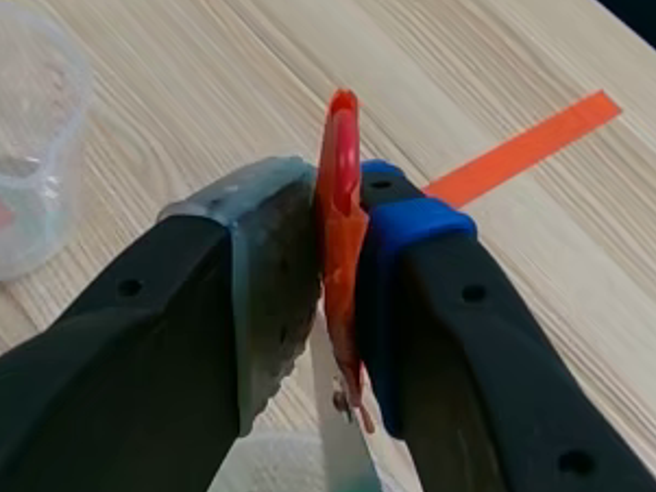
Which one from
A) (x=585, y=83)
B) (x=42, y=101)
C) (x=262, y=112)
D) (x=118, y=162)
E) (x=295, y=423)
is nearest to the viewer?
(x=295, y=423)

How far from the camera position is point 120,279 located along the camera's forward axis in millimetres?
93

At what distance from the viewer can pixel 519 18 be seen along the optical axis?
51.6 centimetres

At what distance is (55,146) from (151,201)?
9.7 cm

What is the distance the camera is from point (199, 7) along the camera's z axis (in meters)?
0.484

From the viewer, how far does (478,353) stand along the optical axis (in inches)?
3.10

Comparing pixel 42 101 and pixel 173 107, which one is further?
pixel 173 107

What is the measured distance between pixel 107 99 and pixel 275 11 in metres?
0.113

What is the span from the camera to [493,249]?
1.372 ft

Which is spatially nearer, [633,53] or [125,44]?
[125,44]

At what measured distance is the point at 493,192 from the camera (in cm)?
43.8

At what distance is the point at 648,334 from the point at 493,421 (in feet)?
1.182

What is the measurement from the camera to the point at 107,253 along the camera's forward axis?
15.34 inches

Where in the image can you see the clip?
[343, 199]

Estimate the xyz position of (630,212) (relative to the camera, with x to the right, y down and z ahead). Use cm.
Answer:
(16.1, -1.8, 44.2)

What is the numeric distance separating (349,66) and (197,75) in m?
0.084

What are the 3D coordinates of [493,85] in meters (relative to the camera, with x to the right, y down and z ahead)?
(0.095, -0.092, 0.481)

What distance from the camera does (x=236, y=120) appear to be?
0.441 m
